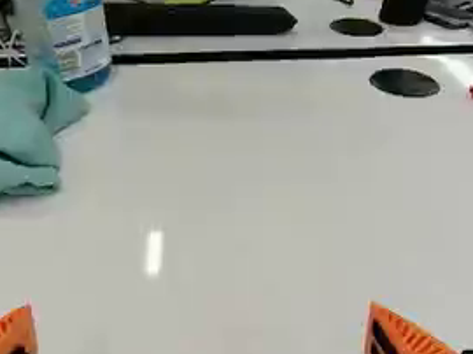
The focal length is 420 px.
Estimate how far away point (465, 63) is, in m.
0.62
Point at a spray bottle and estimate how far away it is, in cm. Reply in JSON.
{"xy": [60, 13], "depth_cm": 48.6}
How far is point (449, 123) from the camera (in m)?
0.49
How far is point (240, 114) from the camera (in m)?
0.51
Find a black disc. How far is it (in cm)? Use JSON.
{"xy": [395, 79], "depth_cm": 58.0}
